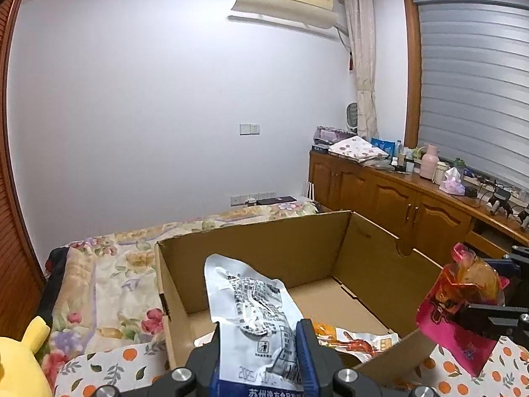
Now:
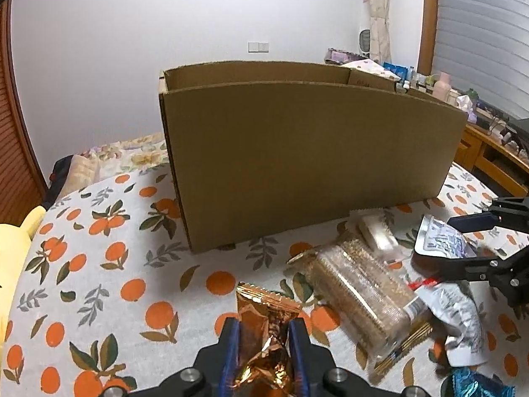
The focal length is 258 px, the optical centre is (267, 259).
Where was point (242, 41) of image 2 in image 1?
[233, 124]
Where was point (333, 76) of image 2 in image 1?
[333, 225]
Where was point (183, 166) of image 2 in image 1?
out of view
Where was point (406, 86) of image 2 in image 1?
[394, 163]
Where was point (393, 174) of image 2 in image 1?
[387, 377]
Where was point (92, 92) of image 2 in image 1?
[87, 169]
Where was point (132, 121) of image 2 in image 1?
[126, 204]
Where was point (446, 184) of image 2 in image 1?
hidden
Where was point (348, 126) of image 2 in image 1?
hidden
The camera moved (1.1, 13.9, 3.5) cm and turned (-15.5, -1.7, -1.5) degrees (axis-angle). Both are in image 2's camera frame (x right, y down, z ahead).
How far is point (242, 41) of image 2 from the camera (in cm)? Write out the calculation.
Match in image 1: (233, 124)
Lens distortion: too large to triangulate
Depth by eye ~ 140.9 cm
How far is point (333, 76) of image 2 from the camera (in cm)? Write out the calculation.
Match in image 1: (333, 225)
Lens distortion: too large to triangulate
Depth by eye ~ 32.7 cm
